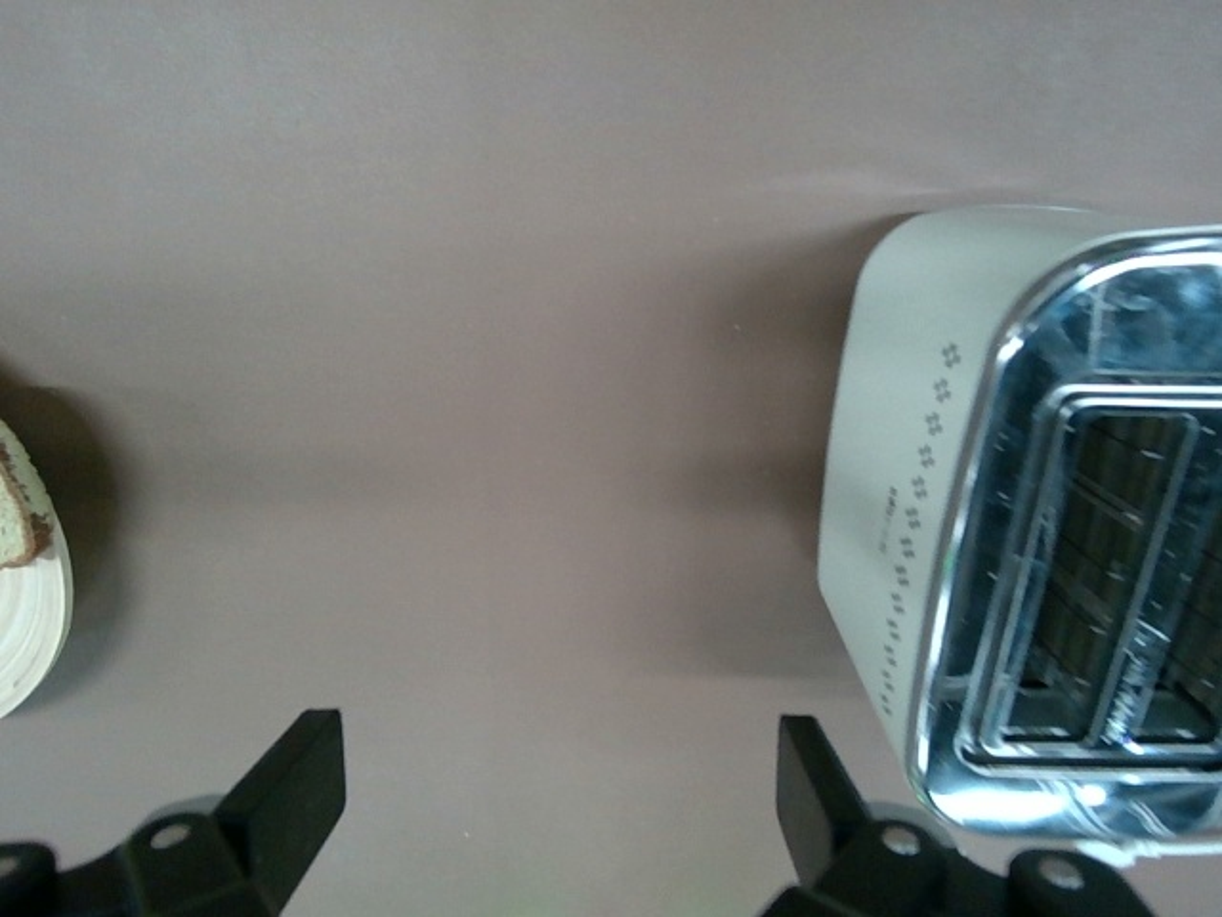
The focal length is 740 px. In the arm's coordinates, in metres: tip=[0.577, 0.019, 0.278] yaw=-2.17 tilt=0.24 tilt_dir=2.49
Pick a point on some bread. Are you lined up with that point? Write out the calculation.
Bread: pixel (23, 495)
Going straight down, the gripper lands at: (598, 398)
Offset right in the image ≈ -0.320 m
Offset up in the image ≈ -0.044 m
Image right, in the arm's axes = (cos(yaw), sin(yaw)) = (cos(-2.17), sin(-2.17)) = (-0.564, -0.826)
Image up, in the arm's axes = (-sin(yaw), cos(yaw)) = (0.826, -0.564)
Move = offset right × image right + offset up × image up = -0.320 × (-0.564, -0.826) + (-0.044) × (0.826, -0.564) = (0.144, 0.289) m
New position = tip + move = (0.577, 0.019) + (0.144, 0.289) = (0.721, 0.308) m
Distance to move = √(0.144² + 0.289²) = 0.323 m
Lined up (within 0.02 m)? 0.323 ≥ 0.02, so no
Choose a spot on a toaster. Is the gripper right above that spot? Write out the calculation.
Toaster: pixel (1020, 526)
Going straight down, the gripper lands at: (598, 398)
Offset right in the image ≈ 0.150 m
Offset up in the image ≈ 0.003 m
Image right, in the arm's axes = (cos(yaw), sin(yaw)) = (cos(-2.17), sin(-2.17)) = (-0.564, -0.826)
Image up, in the arm's axes = (-sin(yaw), cos(yaw)) = (0.826, -0.564)
Move = offset right × image right + offset up × image up = 0.150 × (-0.564, -0.826) + 0.003 × (0.826, -0.564) = (-0.082, -0.126) m
New position = tip + move = (0.577, 0.019) + (-0.082, -0.126) = (0.495, -0.107) m
Distance to move = √((-0.082)² + (-0.126)²) = 0.150 m
Lined up (within 0.02 m)? 0.150 ≥ 0.02, so no
